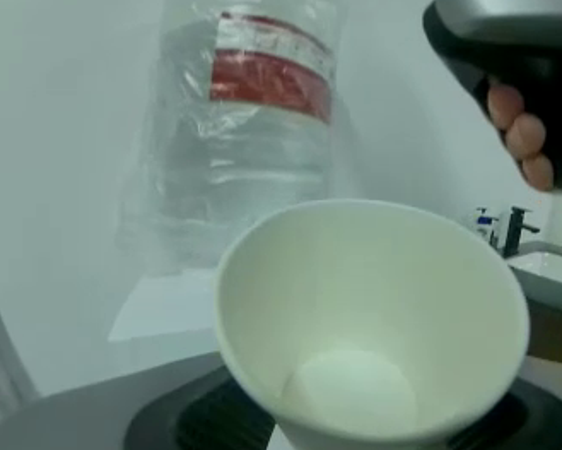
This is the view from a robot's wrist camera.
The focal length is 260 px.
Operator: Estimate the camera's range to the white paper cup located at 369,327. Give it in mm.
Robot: 96 mm
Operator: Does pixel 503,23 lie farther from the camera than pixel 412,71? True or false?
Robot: false
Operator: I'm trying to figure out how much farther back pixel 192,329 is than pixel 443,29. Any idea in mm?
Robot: 170 mm
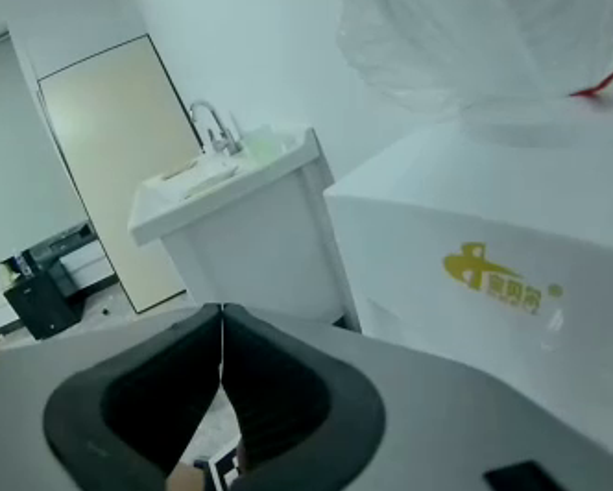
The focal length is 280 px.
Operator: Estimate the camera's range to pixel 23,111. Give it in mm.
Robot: 1258 mm
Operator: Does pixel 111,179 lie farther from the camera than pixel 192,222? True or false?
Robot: true
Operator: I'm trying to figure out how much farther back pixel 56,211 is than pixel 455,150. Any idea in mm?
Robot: 1439 mm
